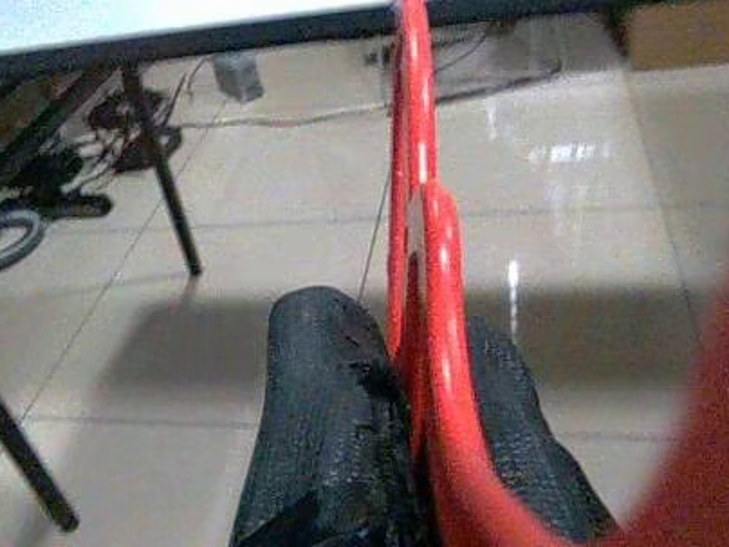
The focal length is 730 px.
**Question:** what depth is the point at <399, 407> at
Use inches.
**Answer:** Maybe 2.8 inches.

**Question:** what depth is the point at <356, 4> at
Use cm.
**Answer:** Roughly 42.5 centimetres.

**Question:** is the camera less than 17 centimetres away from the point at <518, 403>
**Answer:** yes

